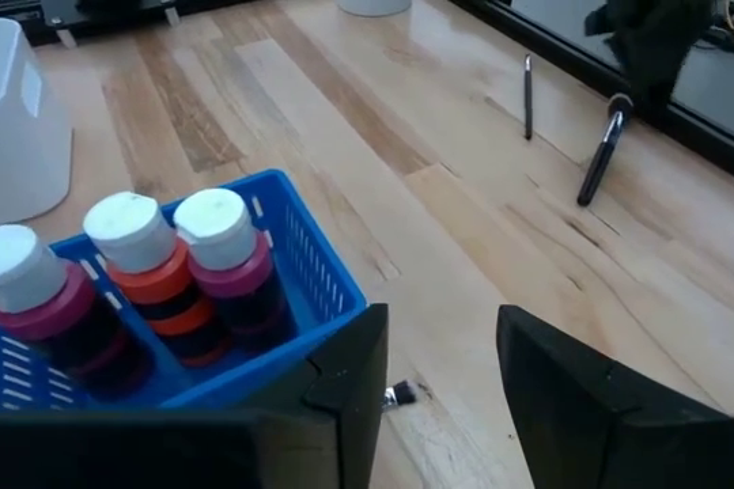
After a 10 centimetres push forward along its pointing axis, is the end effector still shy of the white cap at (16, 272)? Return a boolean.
False
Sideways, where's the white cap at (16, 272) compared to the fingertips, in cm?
It comes to 14.8 centimetres left.
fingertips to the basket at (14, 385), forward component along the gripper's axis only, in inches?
The basket at (14, 385): 2.3 inches.
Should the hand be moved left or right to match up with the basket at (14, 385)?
My answer: left.
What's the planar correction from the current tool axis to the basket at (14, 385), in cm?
You'd move 17.6 centimetres left and 6.4 centimetres down.
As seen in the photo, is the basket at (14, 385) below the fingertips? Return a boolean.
True.
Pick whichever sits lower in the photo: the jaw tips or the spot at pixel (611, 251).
The jaw tips are lower in the photo.
